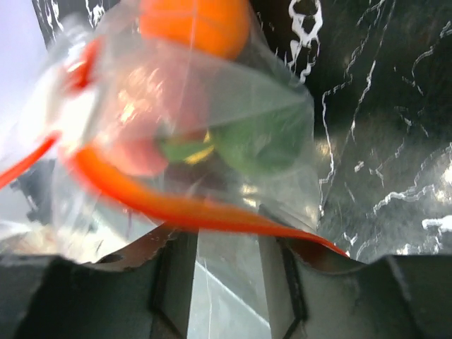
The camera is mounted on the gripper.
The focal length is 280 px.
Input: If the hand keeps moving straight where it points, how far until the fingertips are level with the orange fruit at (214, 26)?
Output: I'd say 10.7cm.
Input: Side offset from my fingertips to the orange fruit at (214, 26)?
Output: Approximately 0.7cm to the left.
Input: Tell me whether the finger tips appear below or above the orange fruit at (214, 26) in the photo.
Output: In the photo, the finger tips are below the orange fruit at (214, 26).
